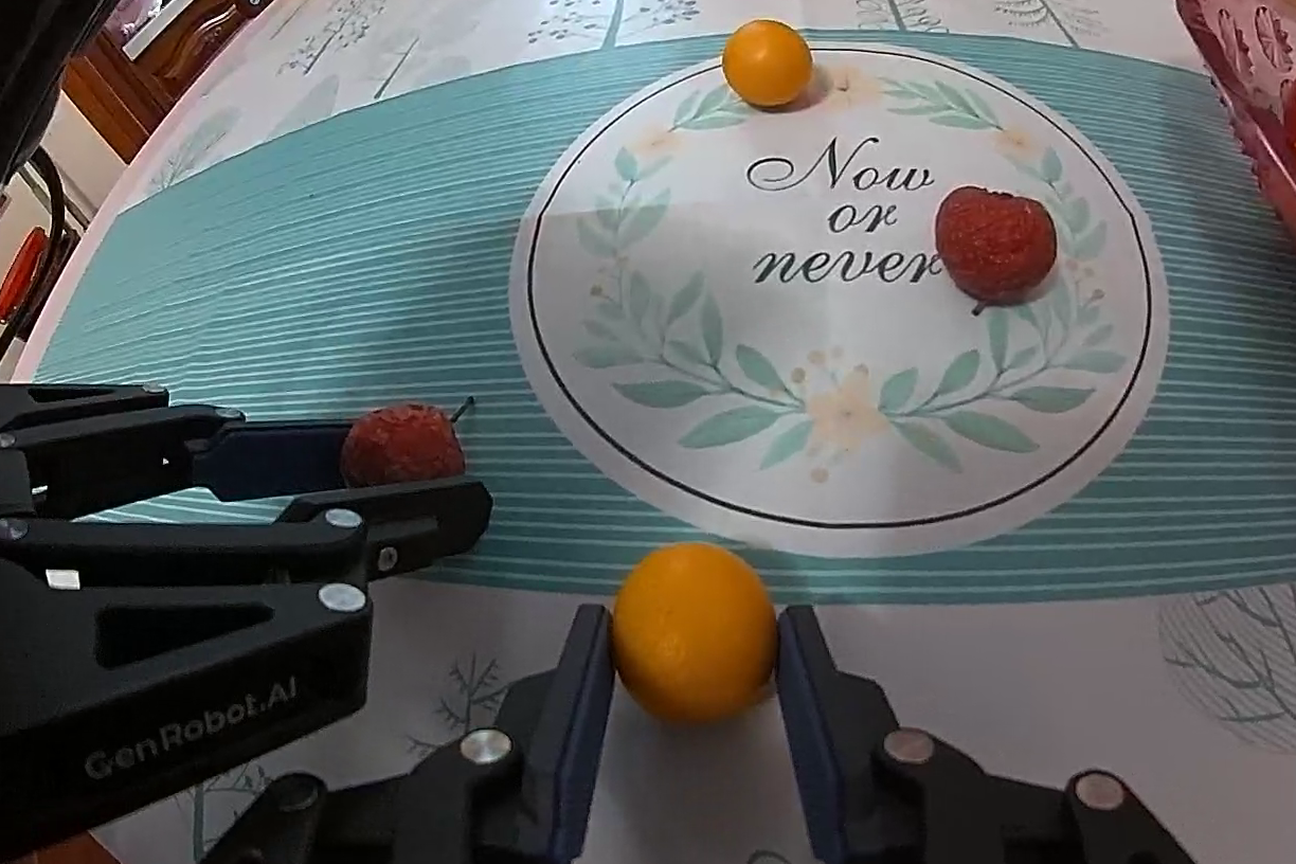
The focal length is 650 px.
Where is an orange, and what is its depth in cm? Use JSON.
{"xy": [694, 641], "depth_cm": 10.7}
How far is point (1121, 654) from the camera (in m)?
0.117
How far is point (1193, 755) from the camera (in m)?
0.103
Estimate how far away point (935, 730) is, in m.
0.120
